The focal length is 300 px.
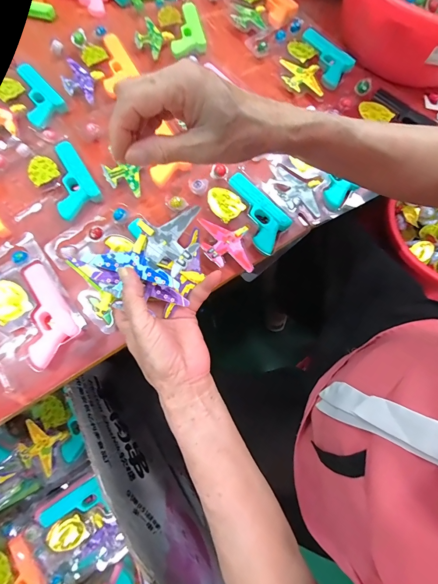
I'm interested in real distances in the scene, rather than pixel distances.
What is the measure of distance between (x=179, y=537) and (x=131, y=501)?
134 millimetres

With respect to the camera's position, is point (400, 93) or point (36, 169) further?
point (400, 93)

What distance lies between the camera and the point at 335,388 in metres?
0.37

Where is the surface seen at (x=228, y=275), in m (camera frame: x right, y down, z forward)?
(0.013, -0.021, 0.383)

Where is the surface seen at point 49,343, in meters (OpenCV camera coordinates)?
(-0.193, 0.059, 0.338)

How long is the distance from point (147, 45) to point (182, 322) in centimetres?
50.0

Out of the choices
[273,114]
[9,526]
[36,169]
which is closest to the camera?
[273,114]

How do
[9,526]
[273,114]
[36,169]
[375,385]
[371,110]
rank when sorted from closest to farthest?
[273,114] < [375,385] < [36,169] < [371,110] < [9,526]

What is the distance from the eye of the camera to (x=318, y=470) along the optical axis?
368mm

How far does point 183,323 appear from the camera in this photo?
1.005ft

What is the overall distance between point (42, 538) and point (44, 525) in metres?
0.02

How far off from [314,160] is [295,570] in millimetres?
381

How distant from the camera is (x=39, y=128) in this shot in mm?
434

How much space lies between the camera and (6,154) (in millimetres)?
423

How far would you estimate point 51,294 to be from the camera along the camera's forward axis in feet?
1.17

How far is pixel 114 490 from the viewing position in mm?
432

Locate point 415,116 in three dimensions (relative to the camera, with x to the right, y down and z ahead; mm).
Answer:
(300, -268, 451)

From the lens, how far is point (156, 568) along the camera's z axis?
39.8 cm

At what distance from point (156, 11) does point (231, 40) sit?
0.14 metres

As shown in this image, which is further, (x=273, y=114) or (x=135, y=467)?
(x=135, y=467)

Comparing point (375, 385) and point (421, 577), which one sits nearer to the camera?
point (421, 577)

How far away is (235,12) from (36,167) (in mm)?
449

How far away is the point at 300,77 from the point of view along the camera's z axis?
1.589ft
